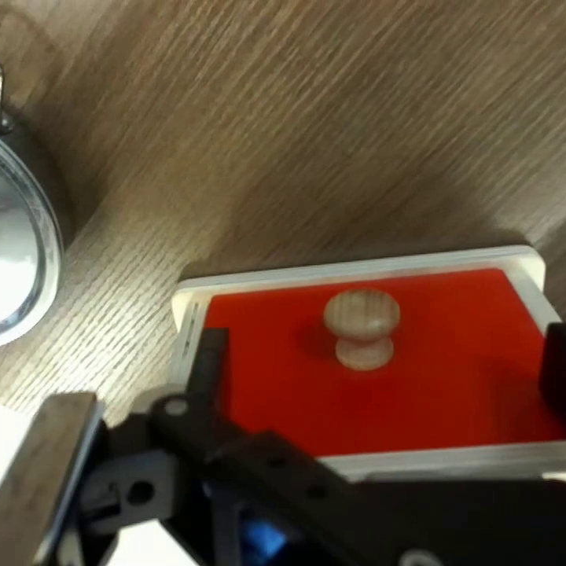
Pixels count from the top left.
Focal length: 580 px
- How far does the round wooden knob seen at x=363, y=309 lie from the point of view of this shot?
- It's about 18.5 centimeters away.
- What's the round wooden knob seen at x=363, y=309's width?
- About 2.4 centimeters across.
